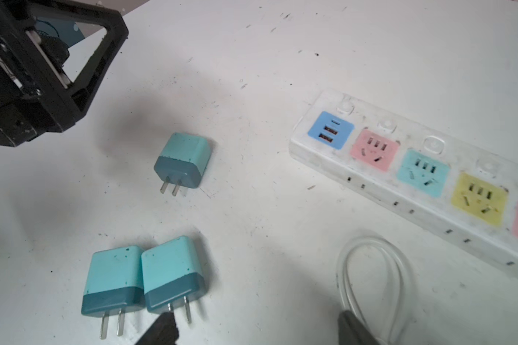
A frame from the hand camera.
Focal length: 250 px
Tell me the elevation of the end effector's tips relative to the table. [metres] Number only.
0.112

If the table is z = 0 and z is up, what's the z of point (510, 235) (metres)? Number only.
0.031

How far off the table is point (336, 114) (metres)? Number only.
0.030

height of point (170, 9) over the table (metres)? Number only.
0.000

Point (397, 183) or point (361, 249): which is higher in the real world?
point (397, 183)

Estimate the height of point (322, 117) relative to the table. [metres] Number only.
0.030

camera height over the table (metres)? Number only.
0.218

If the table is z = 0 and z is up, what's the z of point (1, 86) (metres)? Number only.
0.141

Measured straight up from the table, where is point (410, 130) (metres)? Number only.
0.030

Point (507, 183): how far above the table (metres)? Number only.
0.031

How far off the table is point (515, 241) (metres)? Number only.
0.031

